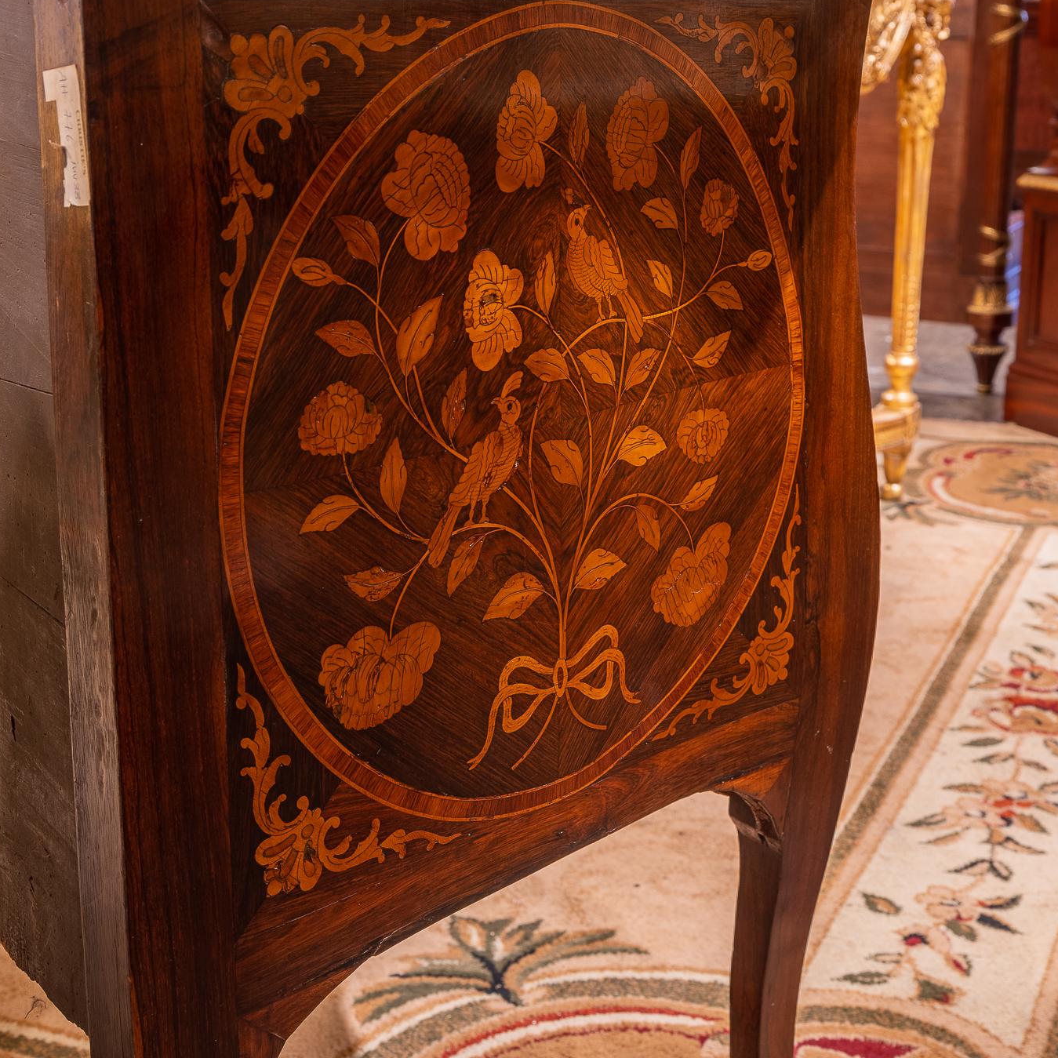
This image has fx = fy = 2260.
the oval marquetry medallion at (513, 415) / the gilded carved leg at (918, 121) distance:
5.6 ft
the oval marquetry medallion at (513, 415) camera depth:
4.1 ft
lens-to-gilded carved leg at (918, 121) distance:
9.5 ft
pixel (480, 289) depth value:
4.0 ft
